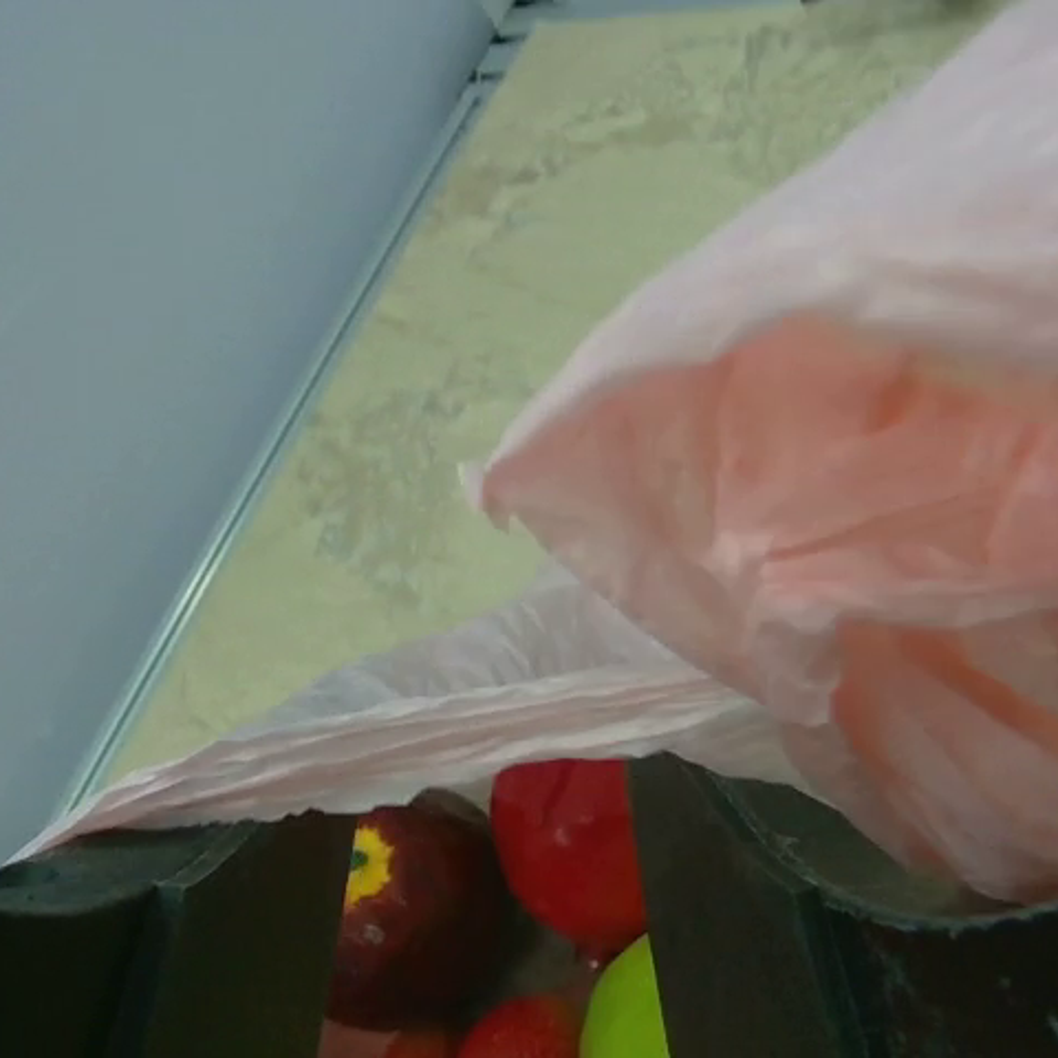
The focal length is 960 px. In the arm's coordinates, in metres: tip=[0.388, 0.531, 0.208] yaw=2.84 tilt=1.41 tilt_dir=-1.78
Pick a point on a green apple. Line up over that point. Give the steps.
Green apple: at (620, 1012)
Where the gripper would land: (488, 711)
Error right in the picture ≈ -0.033 m, ignoring height (the point only appears right of the landing spot because of the viewpoint)
Error up in the picture ≈ -0.028 m
Picture right, in the arm's axes = (cos(yaw), sin(yaw)) = (cos(2.84), sin(2.84)) = (-0.955, 0.297)
Picture up, in the arm's axes = (-sin(yaw), cos(yaw)) = (-0.297, -0.955)
Move = error right · picture right + error up · picture up = -0.033 · (-0.955, 0.297) + (-0.028) · (-0.297, -0.955) = (0.040, 0.017) m
Goal = tip + move = (0.388, 0.531) + (0.040, 0.017) = (0.428, 0.548) m
Distance to move = √(0.040² + 0.017²) = 0.043 m
Lined up to begin with (within 0.02 m)? 0.043 ≥ 0.02, so no
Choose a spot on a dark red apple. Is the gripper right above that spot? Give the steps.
Dark red apple: at (433, 904)
Where the gripper would land: (488, 711)
Error right in the picture ≈ -0.088 m
Error up in the picture ≈ 0.003 m
Picture right, in the arm's axes = (cos(yaw), sin(yaw)) = (cos(2.84), sin(2.84)) = (-0.955, 0.297)
Picture up, in the arm's axes = (-sin(yaw), cos(yaw)) = (-0.297, -0.955)
Move = error right · picture right + error up · picture up = -0.088 · (-0.955, 0.297) + 0.003 · (-0.297, -0.955) = (0.083, -0.029) m
Goal = tip + move = (0.388, 0.531) + (0.083, -0.029) = (0.471, 0.502) m
Distance to move = √(0.083² + (-0.029)²) = 0.088 m
Lined up (within 0.02 m)? 0.088 ≥ 0.02, so no
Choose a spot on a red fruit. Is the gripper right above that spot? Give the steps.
Red fruit: at (569, 851)
Where the gripper would land: (488, 711)
Error right in the picture ≈ -0.044 m, ignoring height (the point only appears right of the landing spot because of the viewpoint)
Error up in the picture ≈ 0.013 m, ignoring height (the point only appears below the landing spot because of the viewpoint)
Picture right, in the arm's axes = (cos(yaw), sin(yaw)) = (cos(2.84), sin(2.84)) = (-0.955, 0.297)
Picture up, in the arm's axes = (-sin(yaw), cos(yaw)) = (-0.297, -0.955)
Move = error right · picture right + error up · picture up = -0.044 · (-0.955, 0.297) + 0.013 · (-0.297, -0.955) = (0.038, -0.025) m
Goal = tip + move = (0.388, 0.531) + (0.038, -0.025) = (0.426, 0.506) m
Distance to move = √(0.038² + (-0.025)²) = 0.045 m
Lined up (within 0.02 m)? 0.045 ≥ 0.02, so no
